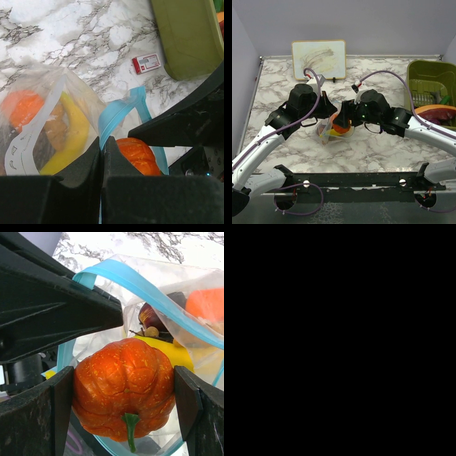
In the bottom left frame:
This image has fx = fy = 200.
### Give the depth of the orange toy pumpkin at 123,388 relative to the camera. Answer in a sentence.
Relative to the camera, the orange toy pumpkin at 123,388 sits at a depth of 12 cm.

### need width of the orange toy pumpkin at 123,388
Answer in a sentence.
From the image, the width of the orange toy pumpkin at 123,388 is estimated at 6 cm.

